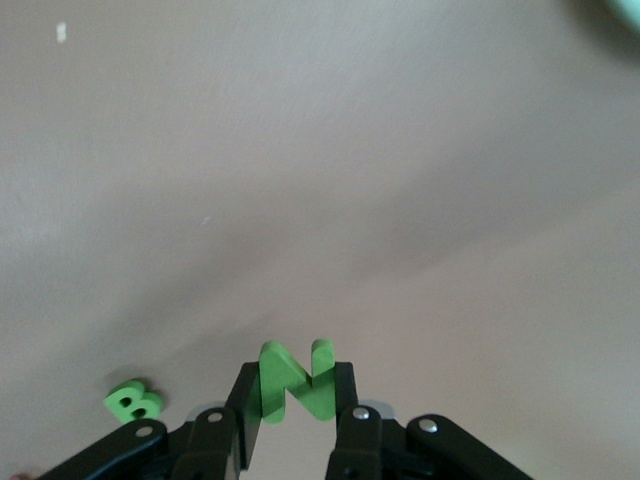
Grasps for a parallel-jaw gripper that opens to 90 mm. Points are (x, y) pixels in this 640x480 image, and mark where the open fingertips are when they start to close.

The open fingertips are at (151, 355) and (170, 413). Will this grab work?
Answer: No

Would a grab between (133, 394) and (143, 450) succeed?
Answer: No

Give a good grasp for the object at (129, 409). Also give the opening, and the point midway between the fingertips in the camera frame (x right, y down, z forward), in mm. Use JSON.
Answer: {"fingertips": [[128, 365], [142, 424]], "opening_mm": 45, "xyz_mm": [-121, 100, 249]}

